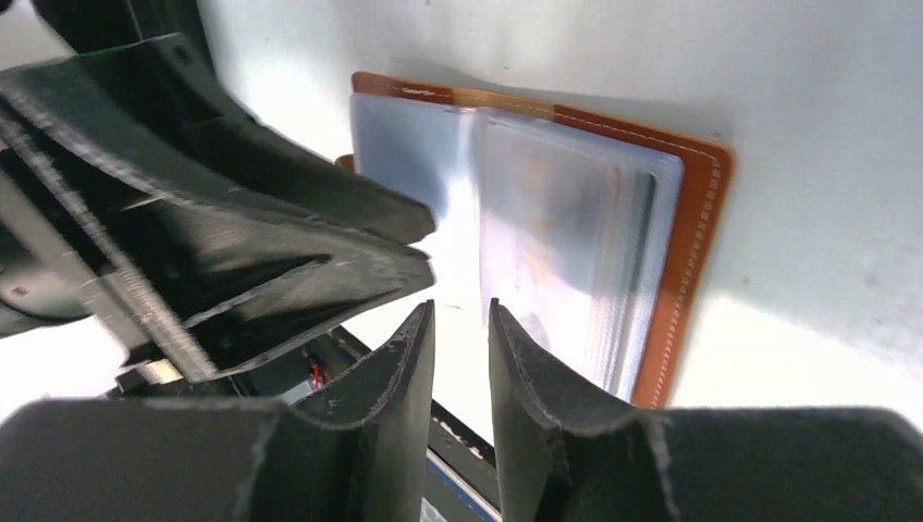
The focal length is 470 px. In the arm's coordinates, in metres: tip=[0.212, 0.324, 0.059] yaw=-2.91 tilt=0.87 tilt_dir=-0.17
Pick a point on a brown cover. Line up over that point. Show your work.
Brown cover: pixel (706, 157)
Going straight down, the gripper lands at: (534, 270)
Gap right in the picture ≈ 0.045 m
Gap up in the picture ≈ 0.054 m
Picture right, in the arm's axes = (cos(yaw), sin(yaw)) = (cos(-2.91), sin(-2.91)) = (-0.973, -0.230)
Picture up, in the arm's axes = (-sin(yaw), cos(yaw)) = (0.230, -0.973)
Move = gap right × picture right + gap up × picture up = 0.045 × (-0.973, -0.230) + 0.054 × (0.230, -0.973) = (-0.031, -0.063) m
Goal = tip + move = (0.212, 0.324) + (-0.031, -0.063) = (0.181, 0.261) m
Distance to move = √((-0.031)² + (-0.063)²) = 0.070 m
Lined up already (within 0.02 m)? 0.070 ≥ 0.02, so no
